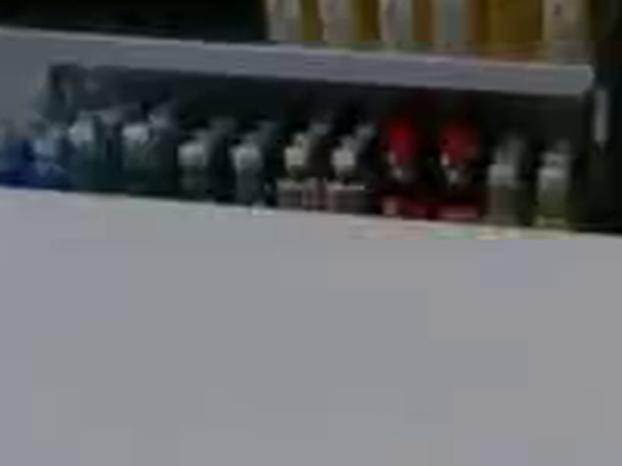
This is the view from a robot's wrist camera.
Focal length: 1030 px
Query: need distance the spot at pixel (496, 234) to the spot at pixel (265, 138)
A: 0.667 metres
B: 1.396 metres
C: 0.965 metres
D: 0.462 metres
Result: C
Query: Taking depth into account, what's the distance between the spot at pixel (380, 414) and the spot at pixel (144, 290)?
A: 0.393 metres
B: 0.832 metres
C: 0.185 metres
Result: C
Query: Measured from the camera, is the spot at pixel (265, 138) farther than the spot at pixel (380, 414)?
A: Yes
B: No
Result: A
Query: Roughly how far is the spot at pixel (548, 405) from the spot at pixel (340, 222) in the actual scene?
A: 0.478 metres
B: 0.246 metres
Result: B
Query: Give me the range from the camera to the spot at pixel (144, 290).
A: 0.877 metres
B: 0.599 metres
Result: B
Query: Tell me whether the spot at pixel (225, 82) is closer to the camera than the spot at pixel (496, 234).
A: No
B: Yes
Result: A
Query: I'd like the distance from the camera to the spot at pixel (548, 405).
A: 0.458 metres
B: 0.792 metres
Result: A
